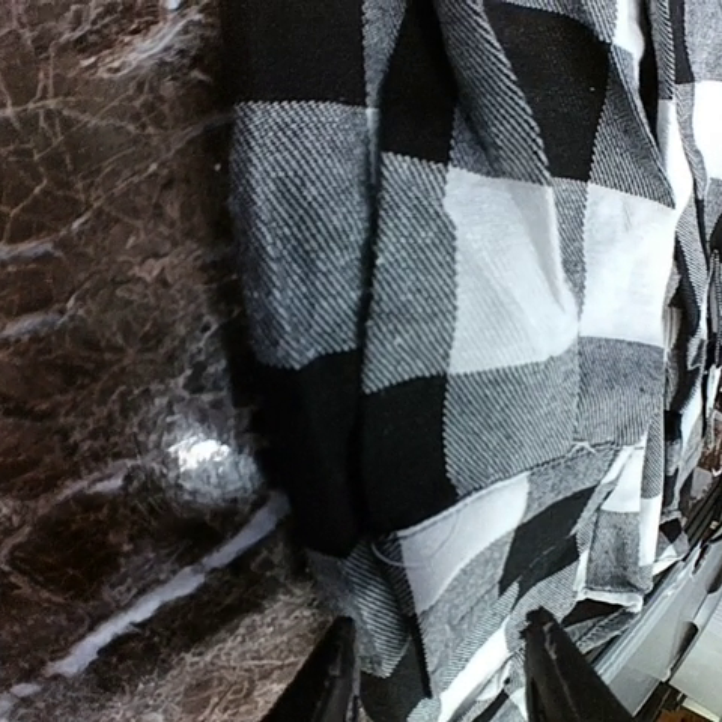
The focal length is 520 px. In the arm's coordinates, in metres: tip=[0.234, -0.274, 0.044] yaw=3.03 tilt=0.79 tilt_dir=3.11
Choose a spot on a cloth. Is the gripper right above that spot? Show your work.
Cloth: at (494, 194)
Going straight down, the gripper lands at: (401, 604)
Error right in the image ≈ 0.024 m
Error up in the image ≈ 0.080 m
Image right, in the arm's axes = (cos(yaw), sin(yaw)) = (cos(3.03), sin(3.03)) = (-0.994, 0.111)
Image up, in the arm's axes = (-sin(yaw), cos(yaw)) = (-0.111, -0.994)
Move = error right · image right + error up · image up = 0.024 · (-0.994, 0.111) + 0.080 · (-0.111, -0.994) = (-0.033, -0.077) m
Target = tip + move = (0.234, -0.274) + (-0.033, -0.077) = (0.201, -0.351) m
Length of the move = √((-0.033)² + (-0.077)²) = 0.084 m
Lined up (within 0.02 m)? 0.084 ≥ 0.02, so no
